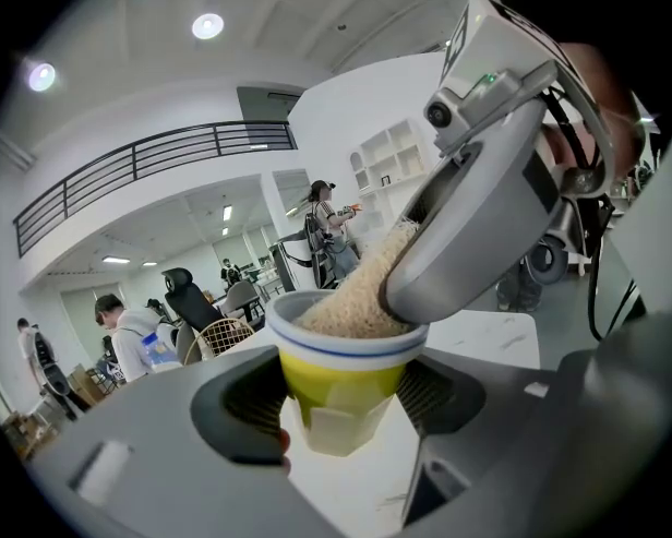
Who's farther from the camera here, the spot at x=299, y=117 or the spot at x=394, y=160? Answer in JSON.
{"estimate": "spot at x=299, y=117"}
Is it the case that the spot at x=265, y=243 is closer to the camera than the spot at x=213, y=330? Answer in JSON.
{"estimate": false}
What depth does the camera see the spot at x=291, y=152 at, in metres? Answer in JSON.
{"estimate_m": 2.88}
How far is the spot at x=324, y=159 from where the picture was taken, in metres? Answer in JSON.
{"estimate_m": 2.57}
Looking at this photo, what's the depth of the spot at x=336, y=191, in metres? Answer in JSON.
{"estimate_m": 2.67}
